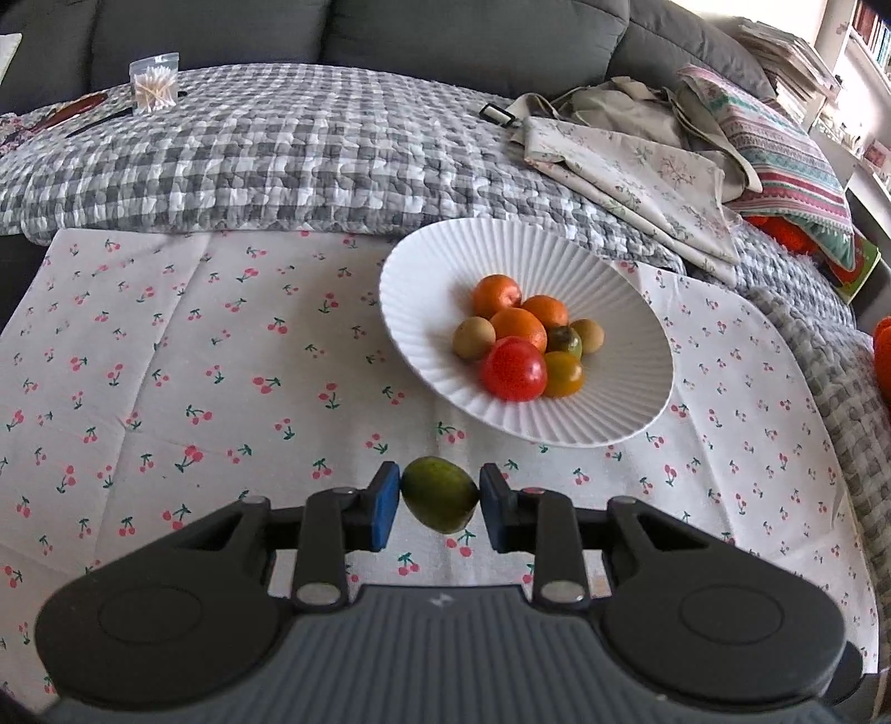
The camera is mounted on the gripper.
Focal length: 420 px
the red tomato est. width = 4 cm.
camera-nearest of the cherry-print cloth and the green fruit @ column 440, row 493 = The green fruit.
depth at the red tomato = 22 cm.
